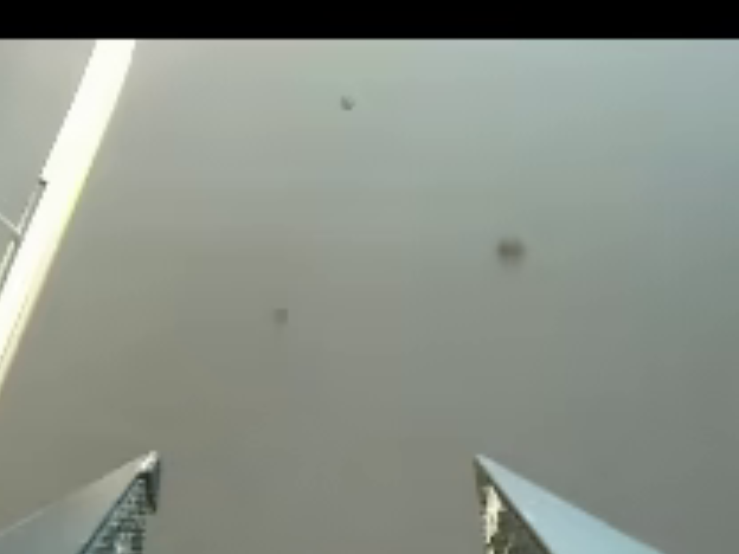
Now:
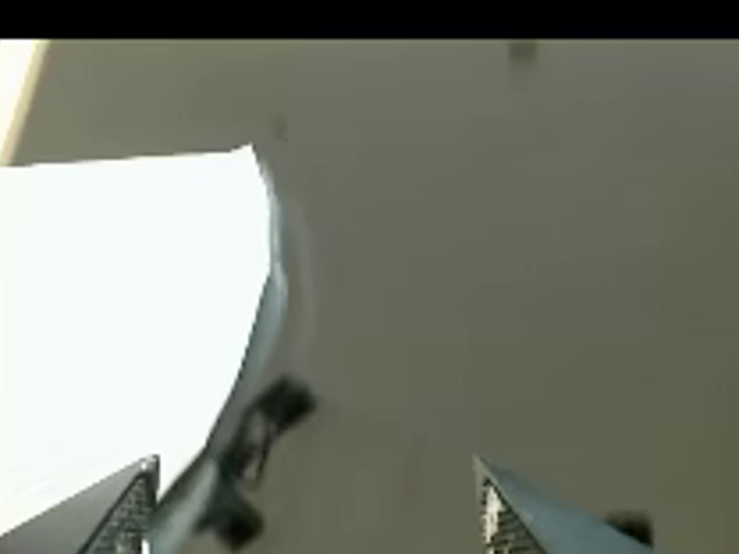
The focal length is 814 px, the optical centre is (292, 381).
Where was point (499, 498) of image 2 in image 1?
on the gripper
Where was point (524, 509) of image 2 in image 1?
on the gripper
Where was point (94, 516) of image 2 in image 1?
on the gripper
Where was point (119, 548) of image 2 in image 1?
on the gripper
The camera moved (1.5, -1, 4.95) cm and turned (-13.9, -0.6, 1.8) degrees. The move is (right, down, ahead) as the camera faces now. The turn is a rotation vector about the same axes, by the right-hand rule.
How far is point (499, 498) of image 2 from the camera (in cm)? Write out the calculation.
Same point in image 1: it moves with the camera, so can't triangulate
Depth by eye ≈ 14.9 cm
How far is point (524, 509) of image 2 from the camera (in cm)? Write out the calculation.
Same point in image 1: it moves with the camera, so can't triangulate
Depth by eye ≈ 13.9 cm
